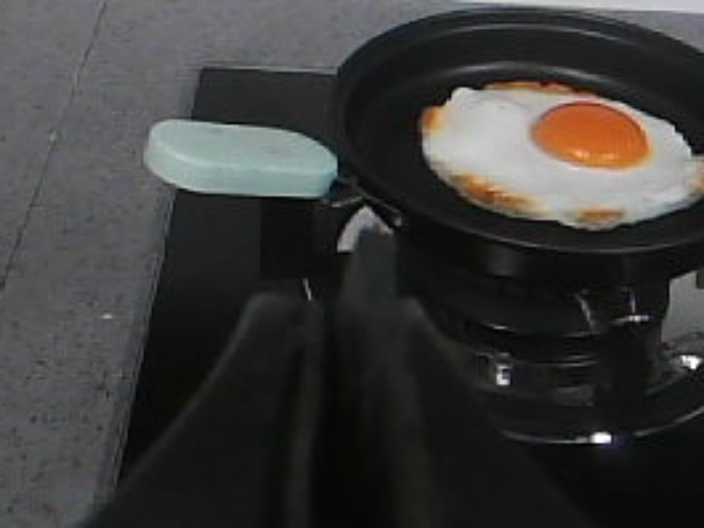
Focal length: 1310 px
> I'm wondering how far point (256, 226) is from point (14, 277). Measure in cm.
10.0 cm
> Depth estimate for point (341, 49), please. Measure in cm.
69.3 cm
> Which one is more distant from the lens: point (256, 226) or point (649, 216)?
point (256, 226)
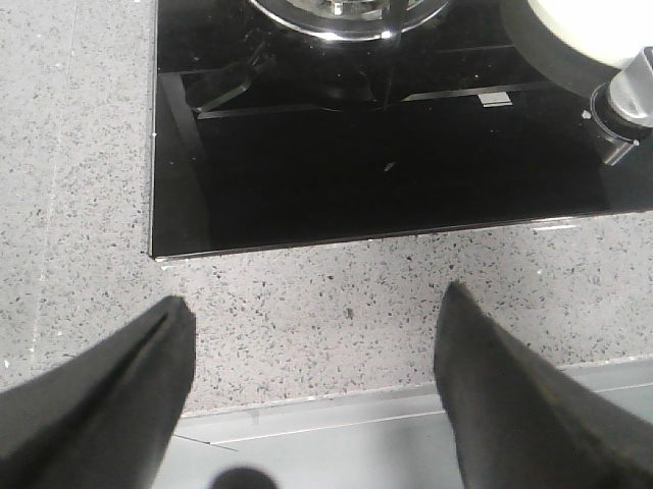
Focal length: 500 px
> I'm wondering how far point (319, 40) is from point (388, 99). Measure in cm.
6.9 cm
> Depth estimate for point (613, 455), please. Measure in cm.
6.1 cm
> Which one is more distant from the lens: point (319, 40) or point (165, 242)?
point (319, 40)
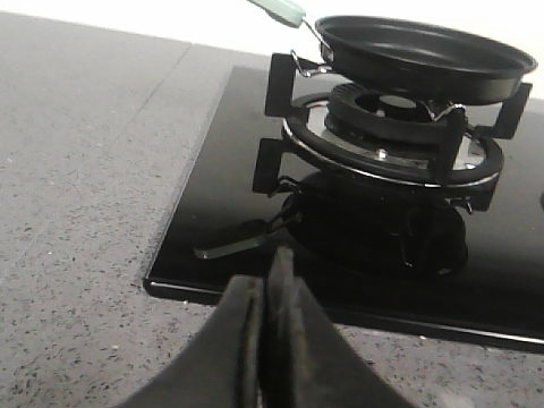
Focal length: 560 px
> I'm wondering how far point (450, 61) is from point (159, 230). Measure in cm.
30.1 cm
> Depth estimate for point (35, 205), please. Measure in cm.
30.6 cm
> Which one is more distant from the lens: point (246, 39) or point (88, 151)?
point (246, 39)
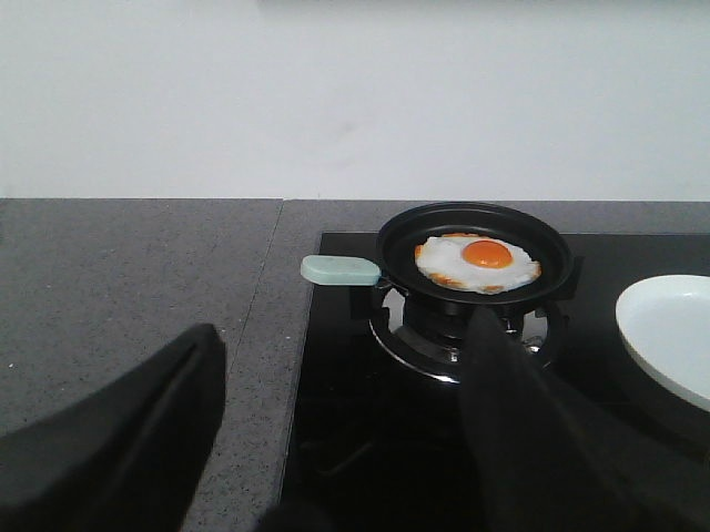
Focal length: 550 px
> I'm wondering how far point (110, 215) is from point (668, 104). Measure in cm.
72.6 cm
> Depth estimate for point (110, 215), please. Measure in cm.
72.5 cm
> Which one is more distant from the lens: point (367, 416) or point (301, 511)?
point (367, 416)
